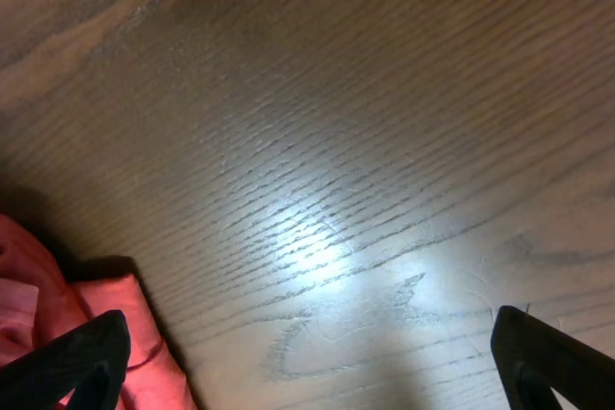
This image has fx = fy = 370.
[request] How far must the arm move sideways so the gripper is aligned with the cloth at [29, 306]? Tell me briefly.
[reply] The side-to-side move that centers the gripper on the cloth at [29, 306] is 14.6 cm left.
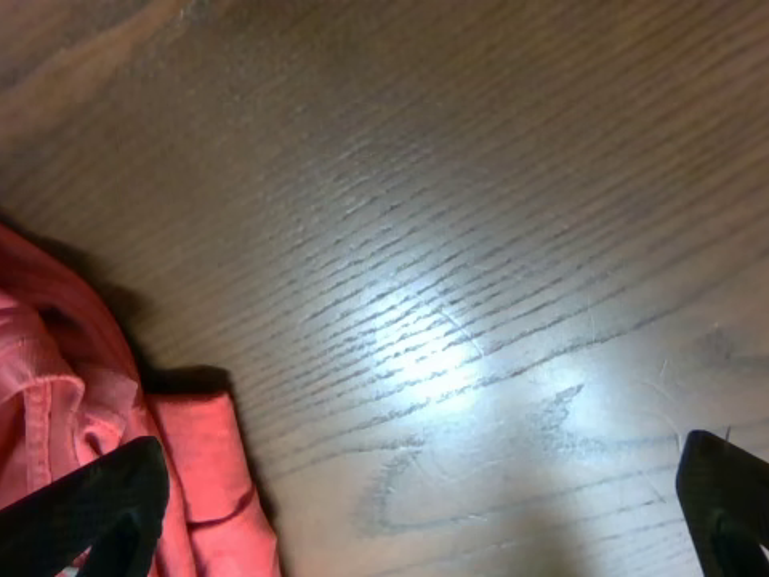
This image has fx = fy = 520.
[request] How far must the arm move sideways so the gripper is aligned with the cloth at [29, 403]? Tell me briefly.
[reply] The side-to-side move that centers the gripper on the cloth at [29, 403] is 14.0 cm left.
